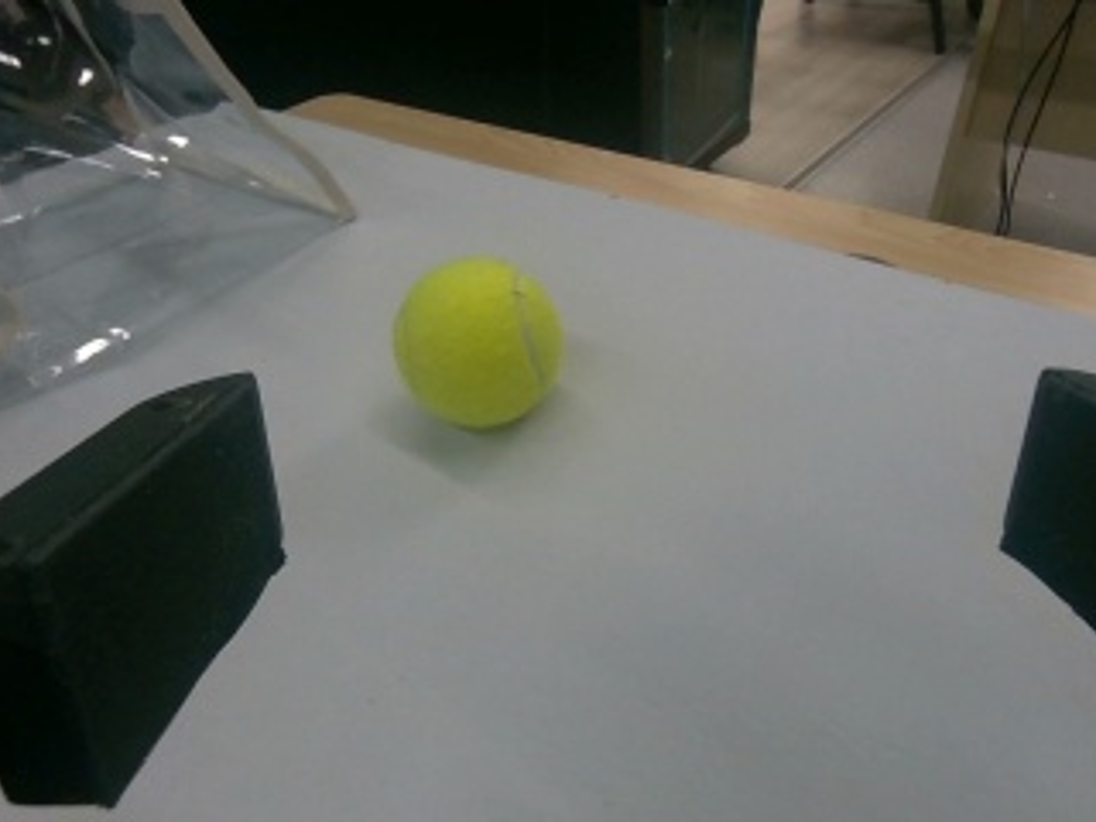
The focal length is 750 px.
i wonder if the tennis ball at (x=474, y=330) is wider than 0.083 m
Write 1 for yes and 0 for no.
0

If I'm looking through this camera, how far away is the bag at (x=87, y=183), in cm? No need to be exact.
About 53 cm

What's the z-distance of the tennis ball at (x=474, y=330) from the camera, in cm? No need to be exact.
About 27 cm

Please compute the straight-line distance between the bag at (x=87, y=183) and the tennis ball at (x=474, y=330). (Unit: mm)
About 434 mm

